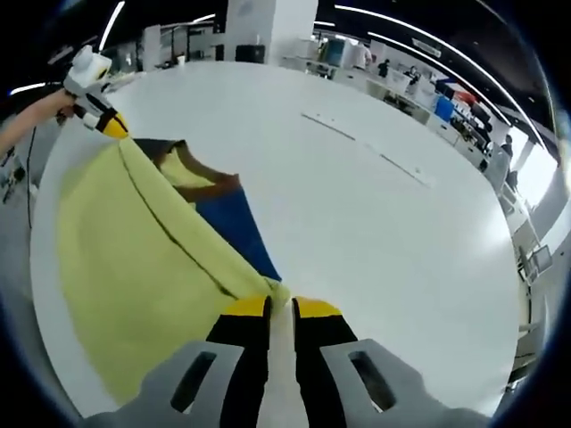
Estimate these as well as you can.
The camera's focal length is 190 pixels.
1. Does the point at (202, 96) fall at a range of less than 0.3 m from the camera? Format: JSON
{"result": false}
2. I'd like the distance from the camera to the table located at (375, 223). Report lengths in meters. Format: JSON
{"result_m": 0.188}
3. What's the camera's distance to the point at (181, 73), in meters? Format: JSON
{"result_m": 0.677}
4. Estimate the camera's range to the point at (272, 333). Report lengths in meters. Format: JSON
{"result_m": 0.111}
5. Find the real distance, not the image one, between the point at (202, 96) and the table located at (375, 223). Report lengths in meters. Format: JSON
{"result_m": 0.483}
